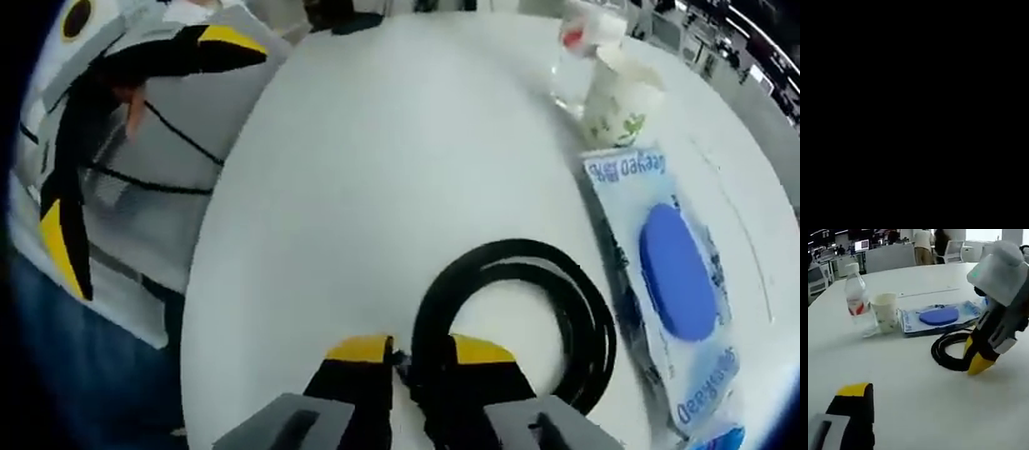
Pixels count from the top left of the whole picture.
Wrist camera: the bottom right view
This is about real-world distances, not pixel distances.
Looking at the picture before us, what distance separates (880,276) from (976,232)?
12.450 feet

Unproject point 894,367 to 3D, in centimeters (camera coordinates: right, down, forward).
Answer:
(-4.7, 5.4, 28.3)

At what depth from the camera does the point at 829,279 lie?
2679mm

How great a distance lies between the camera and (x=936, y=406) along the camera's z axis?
8.23 inches

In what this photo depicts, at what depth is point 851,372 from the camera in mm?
280

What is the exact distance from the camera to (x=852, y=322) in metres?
0.447

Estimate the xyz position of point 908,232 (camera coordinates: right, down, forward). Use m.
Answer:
(-0.623, -4.144, 4.916)

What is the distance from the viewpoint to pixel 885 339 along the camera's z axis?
1.166 feet

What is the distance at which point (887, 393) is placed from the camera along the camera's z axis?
23.7 cm

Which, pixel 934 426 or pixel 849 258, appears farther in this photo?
pixel 849 258

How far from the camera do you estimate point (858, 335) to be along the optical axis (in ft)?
1.252

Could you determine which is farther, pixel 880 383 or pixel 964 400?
pixel 880 383

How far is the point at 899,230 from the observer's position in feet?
15.899

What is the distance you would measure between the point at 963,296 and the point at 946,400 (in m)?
0.403

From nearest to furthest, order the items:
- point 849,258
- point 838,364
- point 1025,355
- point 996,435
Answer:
point 996,435
point 1025,355
point 838,364
point 849,258

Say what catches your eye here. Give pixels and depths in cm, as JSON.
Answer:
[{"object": "cup", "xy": [886, 311], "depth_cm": 33.1}]

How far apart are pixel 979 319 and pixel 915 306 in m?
0.282

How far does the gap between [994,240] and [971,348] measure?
12.088 ft
